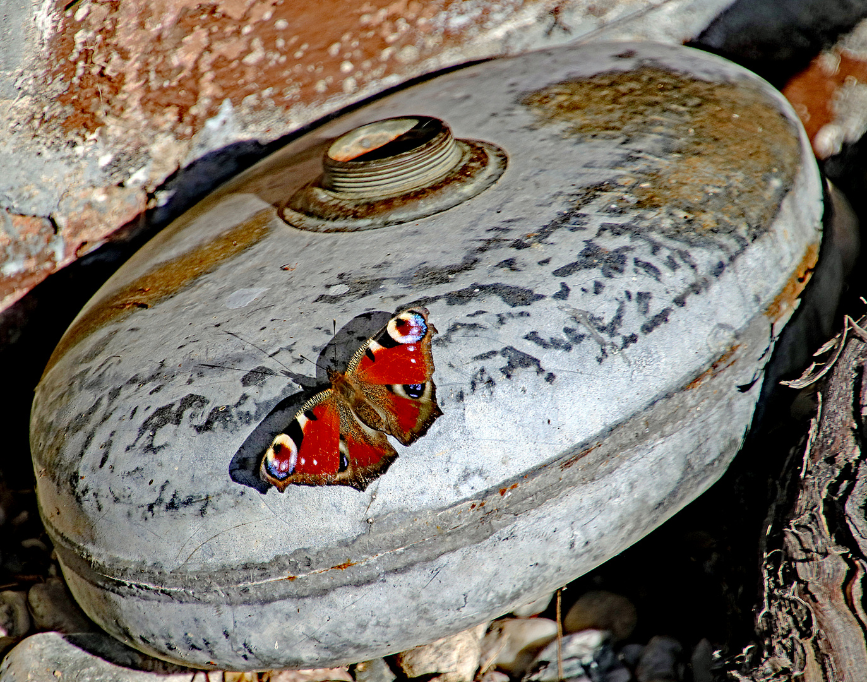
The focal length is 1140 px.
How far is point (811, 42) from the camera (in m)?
0.467
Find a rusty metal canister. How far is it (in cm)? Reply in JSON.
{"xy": [535, 353], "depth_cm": 30.1}
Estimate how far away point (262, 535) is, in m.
0.292
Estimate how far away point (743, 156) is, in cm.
34.5
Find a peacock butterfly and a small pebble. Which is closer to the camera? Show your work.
Peacock butterfly: at (362, 412), depth ~ 29.0 cm
Small pebble: at (602, 614), depth ~ 36.2 cm
Comparison: 29.0 < 36.2
Closer: peacock butterfly
